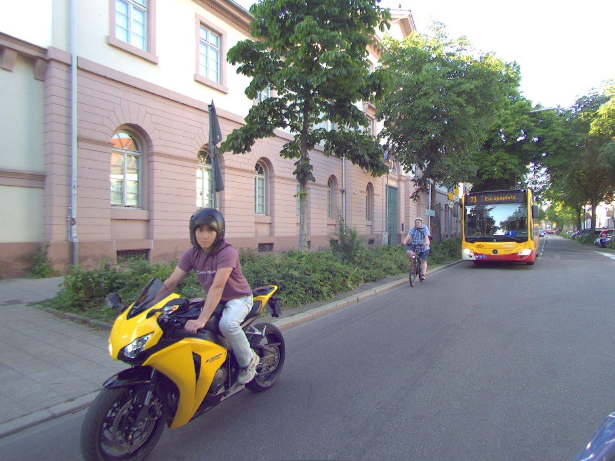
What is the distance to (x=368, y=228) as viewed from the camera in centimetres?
2501

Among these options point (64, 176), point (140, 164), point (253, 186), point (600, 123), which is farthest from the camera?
point (600, 123)

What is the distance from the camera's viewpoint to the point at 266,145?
16.6m

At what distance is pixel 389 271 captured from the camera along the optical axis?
11.9 metres

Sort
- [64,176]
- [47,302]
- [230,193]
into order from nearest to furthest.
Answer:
[47,302] < [64,176] < [230,193]

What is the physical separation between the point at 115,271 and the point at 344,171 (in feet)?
54.7

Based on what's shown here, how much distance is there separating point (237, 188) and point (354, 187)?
30.8 ft

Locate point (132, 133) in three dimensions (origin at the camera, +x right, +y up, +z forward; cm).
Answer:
(-537, 287, 1184)

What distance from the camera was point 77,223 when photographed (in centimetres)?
1010

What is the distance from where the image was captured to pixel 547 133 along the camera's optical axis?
28.4 metres

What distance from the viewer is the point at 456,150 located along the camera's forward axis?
2094 centimetres

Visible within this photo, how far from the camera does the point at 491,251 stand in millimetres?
14337

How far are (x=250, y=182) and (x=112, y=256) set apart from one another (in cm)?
865

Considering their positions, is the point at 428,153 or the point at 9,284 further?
the point at 428,153

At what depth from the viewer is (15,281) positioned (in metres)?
8.82

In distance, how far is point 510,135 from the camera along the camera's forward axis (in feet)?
95.6

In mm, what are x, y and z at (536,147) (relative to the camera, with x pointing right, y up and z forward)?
(17794, 6185, 29156)

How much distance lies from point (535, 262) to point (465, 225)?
12.0ft

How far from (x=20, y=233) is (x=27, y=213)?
498mm

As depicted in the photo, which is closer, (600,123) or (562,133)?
(600,123)

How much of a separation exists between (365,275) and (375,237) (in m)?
15.1

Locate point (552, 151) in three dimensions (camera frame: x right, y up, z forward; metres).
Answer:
(19.23, 5.95, 29.53)
